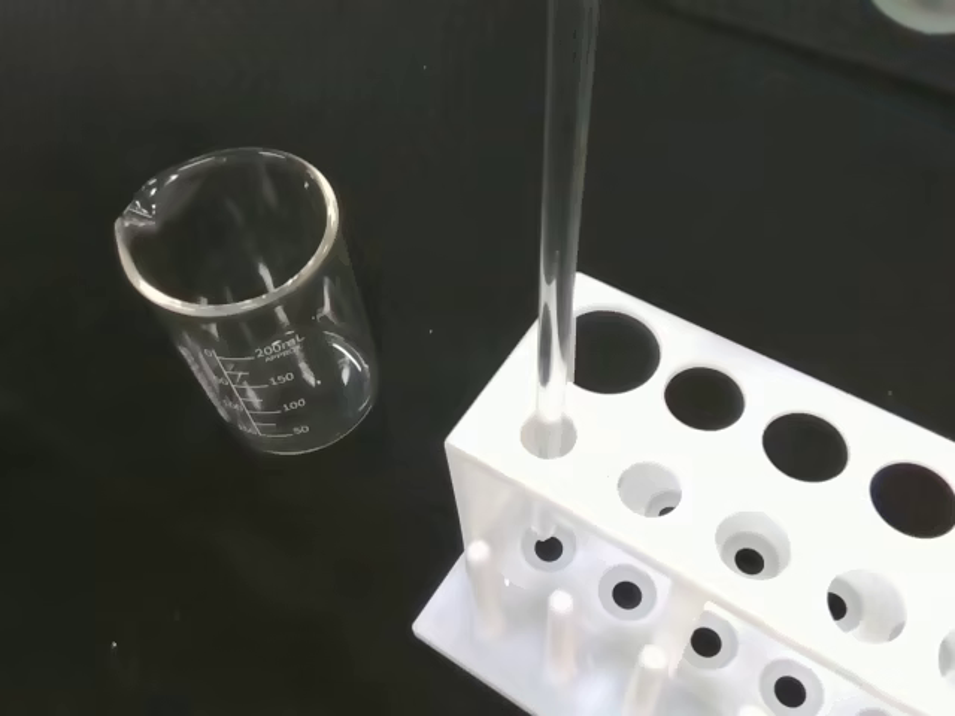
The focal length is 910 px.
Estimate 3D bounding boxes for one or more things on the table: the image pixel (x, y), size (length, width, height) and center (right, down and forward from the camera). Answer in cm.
- clear glass beaker: [242, 254]; [7.0, 6.6, 9.8]; [-7.5, -1.5, 32.8] cm

